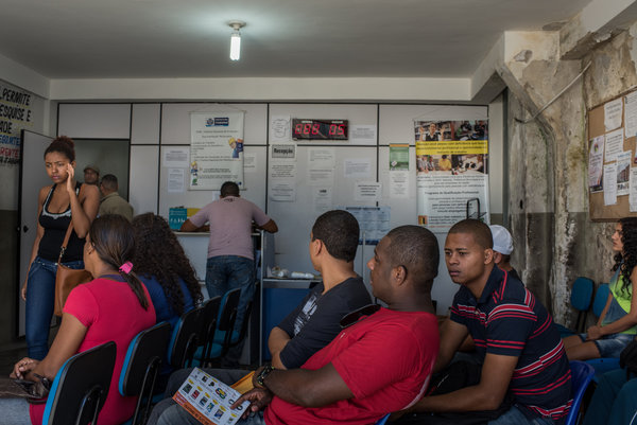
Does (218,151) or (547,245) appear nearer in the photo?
(547,245)

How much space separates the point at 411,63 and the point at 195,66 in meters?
2.30

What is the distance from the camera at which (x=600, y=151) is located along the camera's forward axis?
157 inches

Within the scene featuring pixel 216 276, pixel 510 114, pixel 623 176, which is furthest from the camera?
pixel 510 114

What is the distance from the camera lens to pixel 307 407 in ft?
5.07

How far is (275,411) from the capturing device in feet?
5.45

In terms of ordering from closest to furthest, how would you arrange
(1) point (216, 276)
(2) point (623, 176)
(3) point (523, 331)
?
1. (3) point (523, 331)
2. (2) point (623, 176)
3. (1) point (216, 276)

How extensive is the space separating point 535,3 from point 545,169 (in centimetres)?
152

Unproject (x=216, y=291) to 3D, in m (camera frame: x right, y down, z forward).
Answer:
(-0.89, 0.69, 4.60)

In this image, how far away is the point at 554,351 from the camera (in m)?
1.80

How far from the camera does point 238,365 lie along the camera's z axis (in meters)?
4.67

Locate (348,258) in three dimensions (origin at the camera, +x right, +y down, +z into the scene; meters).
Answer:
(0.12, 0.18, 2.12)

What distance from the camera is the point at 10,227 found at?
5.50 metres

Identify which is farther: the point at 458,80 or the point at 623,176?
the point at 458,80

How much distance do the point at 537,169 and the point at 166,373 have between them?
3.81 m

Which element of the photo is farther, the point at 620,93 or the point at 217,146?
the point at 217,146

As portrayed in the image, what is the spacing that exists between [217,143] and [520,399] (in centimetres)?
523

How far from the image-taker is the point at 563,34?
444cm

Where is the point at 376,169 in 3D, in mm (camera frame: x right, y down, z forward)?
(698, -525, 6395)

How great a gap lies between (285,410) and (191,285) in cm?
142

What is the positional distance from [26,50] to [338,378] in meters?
5.22

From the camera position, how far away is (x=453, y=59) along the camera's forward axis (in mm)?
5371

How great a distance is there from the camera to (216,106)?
21.3ft
